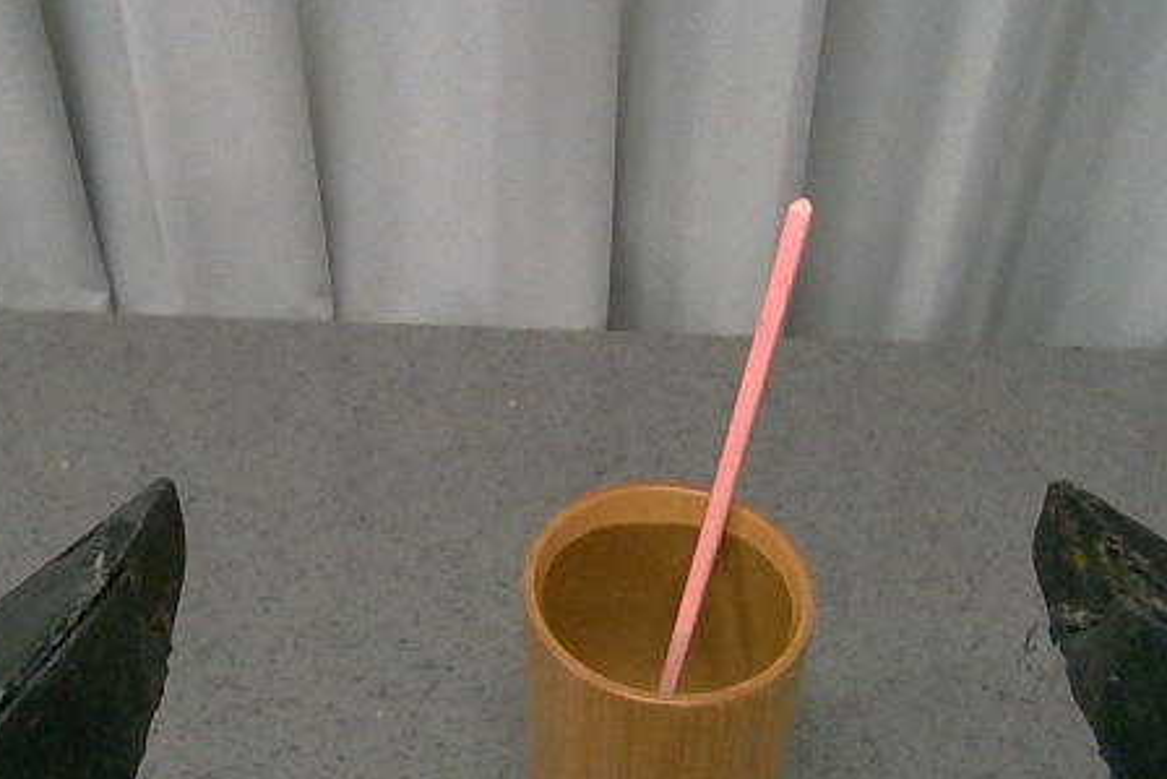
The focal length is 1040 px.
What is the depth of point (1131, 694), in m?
0.09
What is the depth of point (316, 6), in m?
0.57
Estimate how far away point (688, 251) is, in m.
0.63
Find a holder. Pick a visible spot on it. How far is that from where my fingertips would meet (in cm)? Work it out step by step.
Where the fingertips would meet: at (585, 508), depth ≈ 10.0 cm
Holder: at (662, 736), depth ≈ 27.1 cm
Forward = object depth - fingertip depth = 27.1 - 10.0 = 17.1 cm
Right of the fingertips ≈ 3.4 cm
Down from the fingertips ≈ 9.9 cm
Straight-line distance = √(forward² + right² + down²) = √(17.1² + 3.4² + 9.9²) = 20.0 cm
